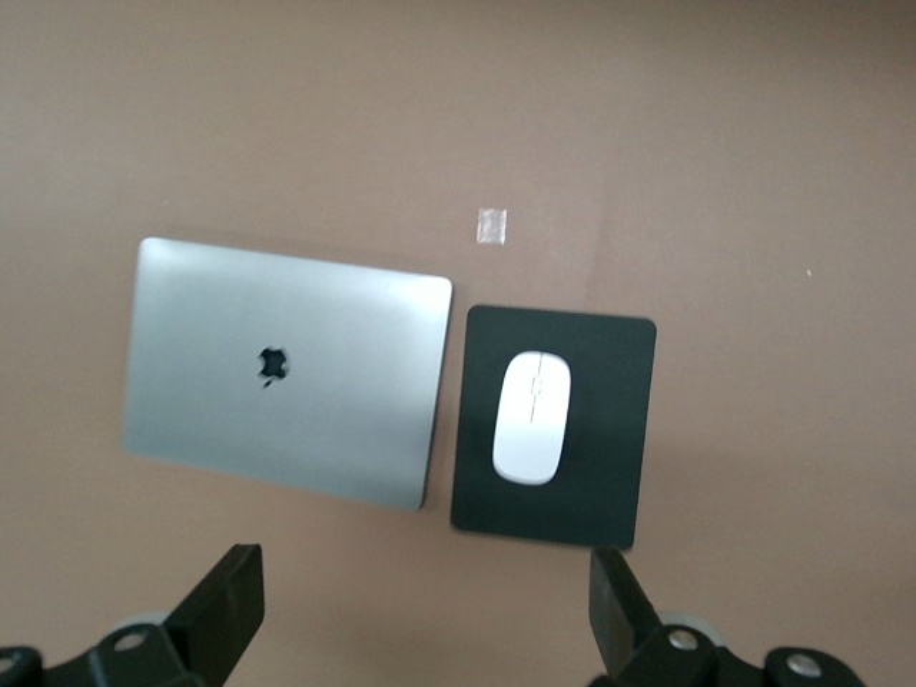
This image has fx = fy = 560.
the laptop distance (gripper tips) ... 38.4 centimetres
L/R offset from the gripper to the mouse ... 7.0 centimetres right
EE-frame delta to the small pale scrap seen at x=491, y=218 ... 3.5 centimetres right, 14.8 centimetres up, 33.6 centimetres forward
jaw tips to the mouse forward along the gripper's pointing direction ... 30.8 centimetres
